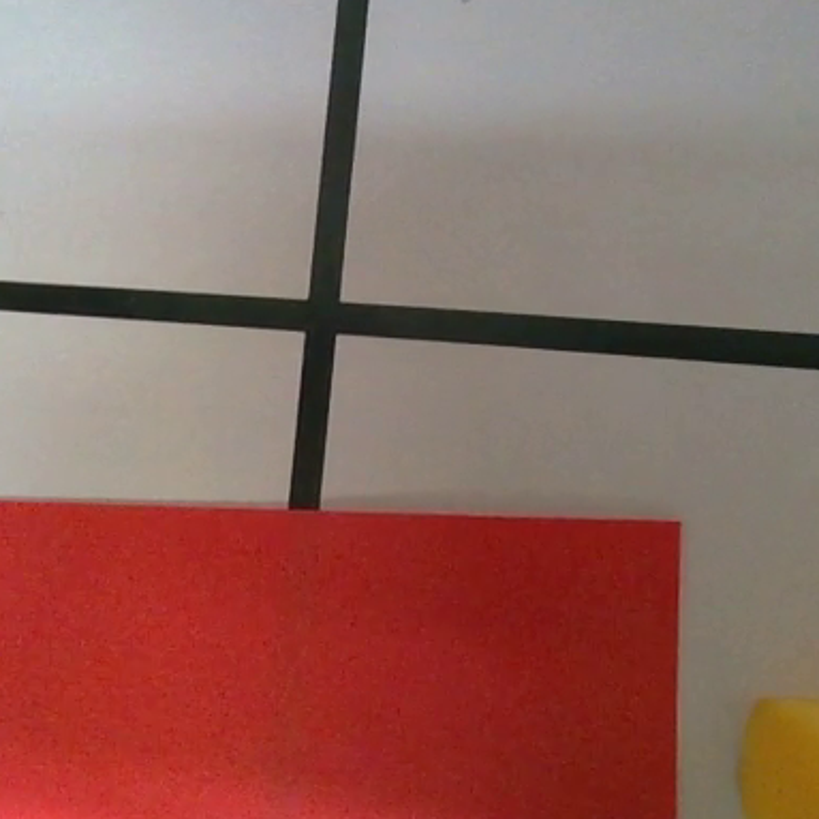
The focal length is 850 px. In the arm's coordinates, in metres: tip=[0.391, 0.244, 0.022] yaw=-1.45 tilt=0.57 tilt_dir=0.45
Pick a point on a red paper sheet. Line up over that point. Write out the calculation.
Red paper sheet: pixel (225, 723)
Where the gripper would land: (348, 731)
Offset right in the picture ≈ -0.016 m
Offset up in the picture ≈ 0.001 m
Picture right, in the arm's axes = (cos(yaw), sin(yaw)) = (cos(-1.45), sin(-1.45)) = (0.121, -0.993)
Picture up, in the arm's axes = (-sin(yaw), cos(yaw)) = (0.993, 0.121)
Move = offset right × picture right + offset up × picture up = -0.016 × (0.121, -0.993) + 0.001 × (0.993, 0.121) = (-0.001, 0.016) m
Goal = tip + move = (0.391, 0.244) + (-0.001, 0.016) = (0.390, 0.260) m
Length of the move = √((-0.001)² + 0.016²) = 0.016 m
Lined up before the move (within 0.02 m)? 0.016 < 0.02, so yes
